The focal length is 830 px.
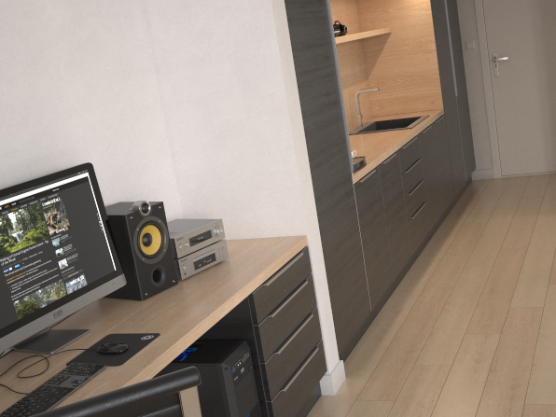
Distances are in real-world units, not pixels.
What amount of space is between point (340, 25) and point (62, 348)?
3.67 metres

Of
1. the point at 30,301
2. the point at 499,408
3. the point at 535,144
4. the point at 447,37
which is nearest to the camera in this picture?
the point at 30,301

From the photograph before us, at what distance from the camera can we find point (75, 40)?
316cm

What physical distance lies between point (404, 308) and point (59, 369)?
2636mm

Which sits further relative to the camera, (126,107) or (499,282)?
(499,282)

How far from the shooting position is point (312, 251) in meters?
3.66

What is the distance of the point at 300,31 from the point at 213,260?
45.0 inches

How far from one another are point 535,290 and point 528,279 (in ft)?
0.69

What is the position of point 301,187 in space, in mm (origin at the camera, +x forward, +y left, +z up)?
(3593, -103, 89)

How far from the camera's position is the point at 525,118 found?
24.9ft

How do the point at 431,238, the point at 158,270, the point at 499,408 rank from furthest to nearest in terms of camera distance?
the point at 431,238
the point at 499,408
the point at 158,270

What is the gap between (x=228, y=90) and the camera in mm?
3592

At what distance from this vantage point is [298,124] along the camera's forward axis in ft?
11.8

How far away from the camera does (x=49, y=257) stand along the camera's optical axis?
8.86 feet

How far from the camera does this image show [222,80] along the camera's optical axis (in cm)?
359

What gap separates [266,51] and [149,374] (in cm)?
161

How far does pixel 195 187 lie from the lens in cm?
377

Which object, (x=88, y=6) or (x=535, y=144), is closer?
(x=88, y=6)

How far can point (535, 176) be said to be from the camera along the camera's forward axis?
760 centimetres

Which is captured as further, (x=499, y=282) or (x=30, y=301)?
(x=499, y=282)

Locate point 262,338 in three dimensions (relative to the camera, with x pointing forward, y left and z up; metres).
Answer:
(3.12, 0.06, -0.49)

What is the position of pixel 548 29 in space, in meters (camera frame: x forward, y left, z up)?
(7.33, -2.41, 1.60)

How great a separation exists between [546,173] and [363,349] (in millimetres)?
4122
